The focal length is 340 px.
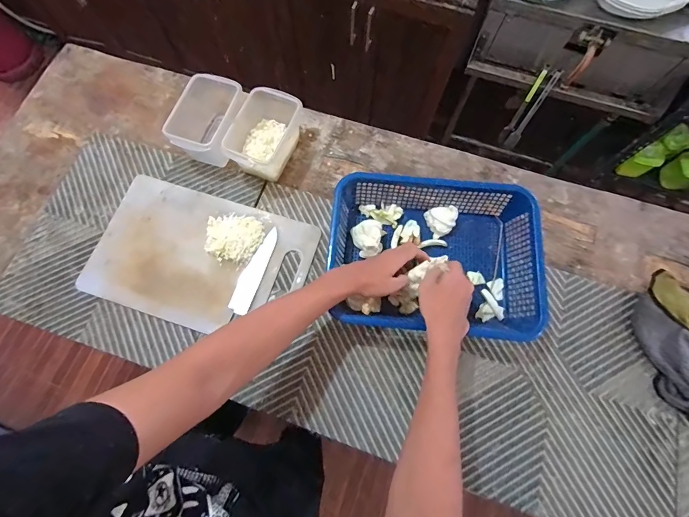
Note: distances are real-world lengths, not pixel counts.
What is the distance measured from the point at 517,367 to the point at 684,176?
1109mm

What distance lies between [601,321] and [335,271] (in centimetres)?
48.1

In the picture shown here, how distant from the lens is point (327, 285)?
1.620ft

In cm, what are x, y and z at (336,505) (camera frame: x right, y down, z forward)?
(-1.8, 50.2, 71.1)

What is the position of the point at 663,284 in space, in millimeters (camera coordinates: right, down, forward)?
(567, 46, 623)

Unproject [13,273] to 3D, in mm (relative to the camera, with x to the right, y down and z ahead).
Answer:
(-625, 27, 630)

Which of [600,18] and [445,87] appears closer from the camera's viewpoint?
[600,18]

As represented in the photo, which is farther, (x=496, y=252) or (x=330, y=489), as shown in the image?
(x=330, y=489)

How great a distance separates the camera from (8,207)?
0.679 meters

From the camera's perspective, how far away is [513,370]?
59.0cm

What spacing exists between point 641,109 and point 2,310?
5.613 ft

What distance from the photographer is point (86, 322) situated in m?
0.612

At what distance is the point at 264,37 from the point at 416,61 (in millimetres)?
633

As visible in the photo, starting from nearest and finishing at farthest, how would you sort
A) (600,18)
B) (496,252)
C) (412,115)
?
(496,252) < (600,18) < (412,115)

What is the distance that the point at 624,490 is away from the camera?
555mm

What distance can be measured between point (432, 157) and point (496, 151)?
981 millimetres

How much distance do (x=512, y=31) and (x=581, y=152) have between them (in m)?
0.536

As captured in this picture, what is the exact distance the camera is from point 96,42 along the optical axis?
160.0 centimetres

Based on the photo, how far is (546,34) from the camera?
3.280 ft

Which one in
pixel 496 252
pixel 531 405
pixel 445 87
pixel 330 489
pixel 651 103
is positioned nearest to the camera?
pixel 531 405

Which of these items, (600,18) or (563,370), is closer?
(563,370)

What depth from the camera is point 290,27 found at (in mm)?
1314

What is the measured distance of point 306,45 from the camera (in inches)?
52.75
